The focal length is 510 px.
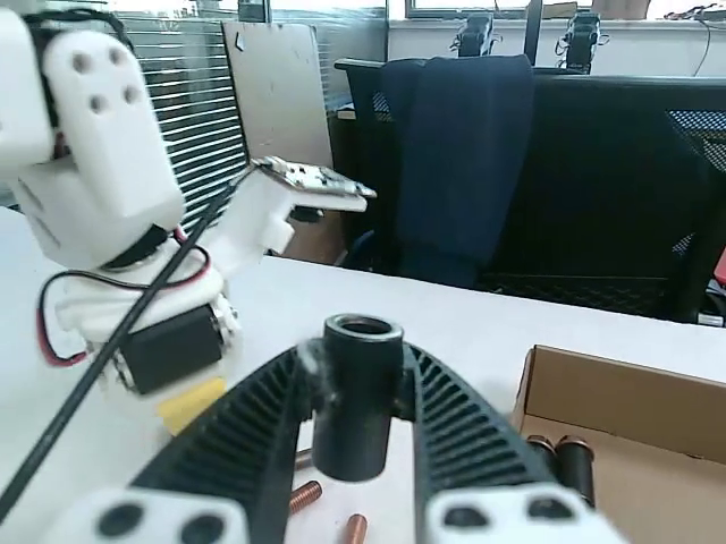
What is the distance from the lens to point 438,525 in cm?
7.1

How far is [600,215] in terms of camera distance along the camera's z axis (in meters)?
0.56

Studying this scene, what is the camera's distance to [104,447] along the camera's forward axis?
0.976 feet

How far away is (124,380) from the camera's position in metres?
0.17

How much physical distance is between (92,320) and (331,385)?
99mm

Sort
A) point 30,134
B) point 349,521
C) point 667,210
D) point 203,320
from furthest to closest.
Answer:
point 667,210 → point 349,521 → point 203,320 → point 30,134

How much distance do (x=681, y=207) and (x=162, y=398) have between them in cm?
56.2

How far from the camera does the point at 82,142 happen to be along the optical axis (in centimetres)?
15.1

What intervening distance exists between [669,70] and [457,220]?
1.48m

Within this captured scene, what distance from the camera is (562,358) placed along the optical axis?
29.0cm

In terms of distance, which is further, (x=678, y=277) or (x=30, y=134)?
(x=678, y=277)

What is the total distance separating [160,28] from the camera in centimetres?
102.9

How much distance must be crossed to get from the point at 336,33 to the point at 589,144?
1359mm

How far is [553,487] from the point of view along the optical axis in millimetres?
80

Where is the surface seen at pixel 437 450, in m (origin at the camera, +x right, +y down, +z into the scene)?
(0.011, 0.032, 0.091)

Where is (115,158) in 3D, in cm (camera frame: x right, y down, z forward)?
(-7.9, -3.5, 15.7)

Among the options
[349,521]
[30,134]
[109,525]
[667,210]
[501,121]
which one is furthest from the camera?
[667,210]

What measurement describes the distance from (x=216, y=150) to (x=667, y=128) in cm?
96.9

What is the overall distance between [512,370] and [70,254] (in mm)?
281

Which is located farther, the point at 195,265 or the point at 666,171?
the point at 666,171

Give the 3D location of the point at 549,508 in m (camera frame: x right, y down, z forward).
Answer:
(0.026, 0.035, 0.075)

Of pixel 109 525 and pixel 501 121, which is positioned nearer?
pixel 109 525

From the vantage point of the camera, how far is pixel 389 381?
12.0cm
